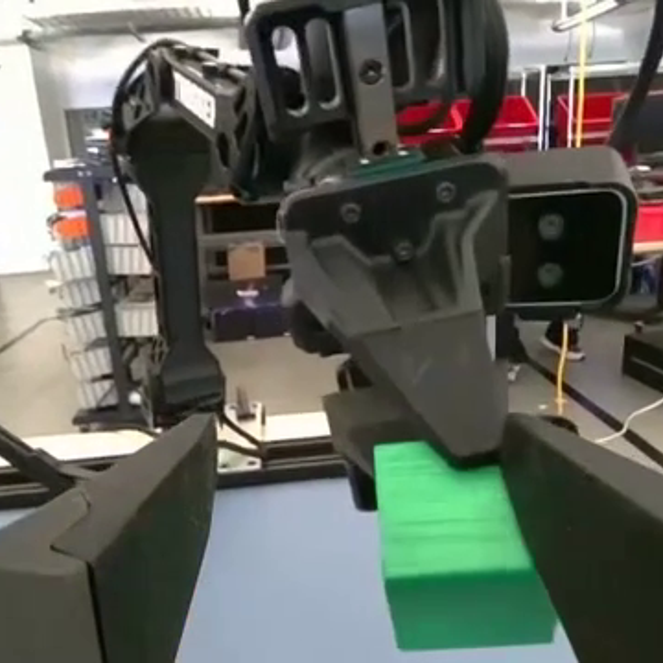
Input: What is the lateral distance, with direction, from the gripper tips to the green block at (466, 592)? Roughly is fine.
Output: 2 centimeters to the right
